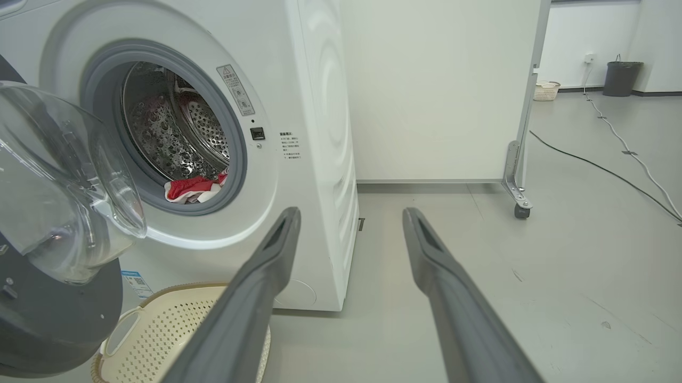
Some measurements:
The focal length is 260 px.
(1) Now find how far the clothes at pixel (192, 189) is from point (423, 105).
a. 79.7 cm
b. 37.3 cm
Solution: a
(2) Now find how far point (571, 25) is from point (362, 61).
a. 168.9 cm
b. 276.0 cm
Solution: b
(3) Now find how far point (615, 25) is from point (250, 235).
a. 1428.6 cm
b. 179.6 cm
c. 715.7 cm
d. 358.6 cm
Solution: d
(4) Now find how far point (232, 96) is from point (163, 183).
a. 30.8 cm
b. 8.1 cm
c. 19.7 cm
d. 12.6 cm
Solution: a
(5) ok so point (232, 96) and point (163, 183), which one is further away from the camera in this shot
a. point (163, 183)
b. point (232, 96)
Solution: a
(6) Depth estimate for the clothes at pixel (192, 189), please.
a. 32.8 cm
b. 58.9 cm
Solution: b
